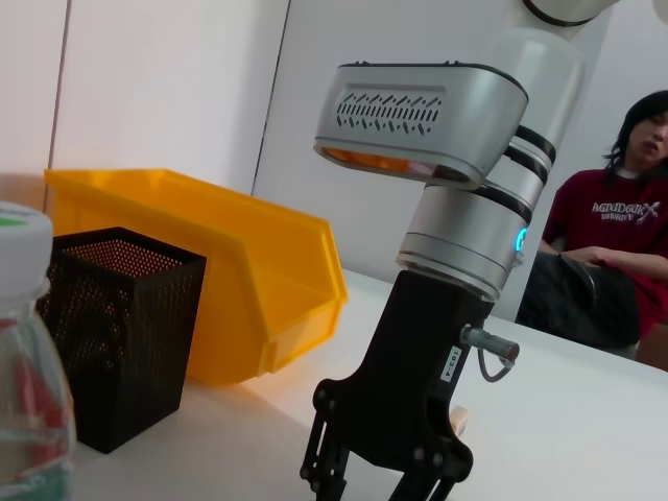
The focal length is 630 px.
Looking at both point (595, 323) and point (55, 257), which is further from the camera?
point (595, 323)

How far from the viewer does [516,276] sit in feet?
2.664

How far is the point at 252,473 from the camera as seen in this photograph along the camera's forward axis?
1.233ft

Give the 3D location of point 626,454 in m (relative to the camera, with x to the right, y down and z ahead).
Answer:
(0.237, 0.160, 0.509)

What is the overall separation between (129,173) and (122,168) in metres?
0.050

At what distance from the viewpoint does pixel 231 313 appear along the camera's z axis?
0.430m

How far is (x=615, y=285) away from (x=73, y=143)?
1621mm

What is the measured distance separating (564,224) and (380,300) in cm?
155.8

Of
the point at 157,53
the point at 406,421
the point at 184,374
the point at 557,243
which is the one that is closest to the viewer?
the point at 406,421

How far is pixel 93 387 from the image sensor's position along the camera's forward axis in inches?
14.10

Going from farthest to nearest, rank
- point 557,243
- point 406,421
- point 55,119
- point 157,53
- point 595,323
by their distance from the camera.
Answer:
point 557,243 → point 595,323 → point 157,53 → point 55,119 → point 406,421

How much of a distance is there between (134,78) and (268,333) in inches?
11.40

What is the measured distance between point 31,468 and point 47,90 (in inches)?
14.97

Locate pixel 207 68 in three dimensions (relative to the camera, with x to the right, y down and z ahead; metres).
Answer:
(-0.128, -0.197, 0.681)

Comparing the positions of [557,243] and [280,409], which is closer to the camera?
[280,409]

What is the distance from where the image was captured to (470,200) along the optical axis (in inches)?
12.12

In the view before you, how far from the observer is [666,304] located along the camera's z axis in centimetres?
187.5

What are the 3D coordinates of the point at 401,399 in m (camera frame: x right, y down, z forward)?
(0.035, 0.069, 0.302)

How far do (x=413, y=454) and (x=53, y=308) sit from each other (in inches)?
8.33

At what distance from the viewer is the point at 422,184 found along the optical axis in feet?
2.667

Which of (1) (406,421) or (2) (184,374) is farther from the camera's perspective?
(2) (184,374)

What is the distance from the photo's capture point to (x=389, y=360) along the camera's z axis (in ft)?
1.012

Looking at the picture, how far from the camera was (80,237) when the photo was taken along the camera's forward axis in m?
0.388
